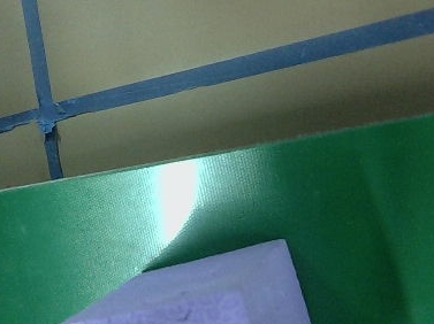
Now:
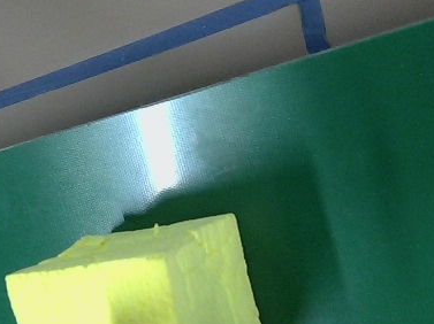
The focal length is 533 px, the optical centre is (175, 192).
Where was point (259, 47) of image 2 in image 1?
out of view
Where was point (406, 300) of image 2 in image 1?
out of view
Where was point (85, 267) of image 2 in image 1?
moved
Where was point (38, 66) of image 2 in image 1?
[187, 57]
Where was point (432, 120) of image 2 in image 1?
out of view
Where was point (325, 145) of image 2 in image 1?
out of view
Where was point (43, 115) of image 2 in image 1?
[187, 115]
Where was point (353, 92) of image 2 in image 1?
out of view
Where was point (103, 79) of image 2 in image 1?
[274, 78]
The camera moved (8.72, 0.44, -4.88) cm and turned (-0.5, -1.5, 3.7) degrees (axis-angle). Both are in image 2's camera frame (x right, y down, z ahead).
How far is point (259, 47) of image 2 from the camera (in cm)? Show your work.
In image 1: out of view, so can't triangulate
Depth by eye ≈ 25.2 cm
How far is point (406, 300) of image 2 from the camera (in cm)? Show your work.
In image 1: out of view, so can't triangulate
Depth by eye ≈ 17.6 cm
